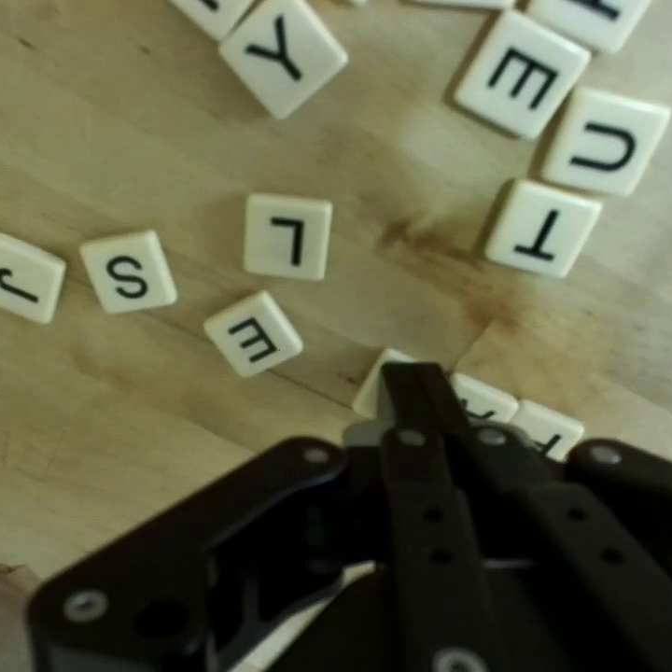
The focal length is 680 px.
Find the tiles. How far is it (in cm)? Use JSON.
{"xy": [286, 252], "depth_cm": 15.5}
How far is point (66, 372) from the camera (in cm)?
18.6
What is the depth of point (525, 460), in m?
0.121
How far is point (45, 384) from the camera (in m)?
0.190
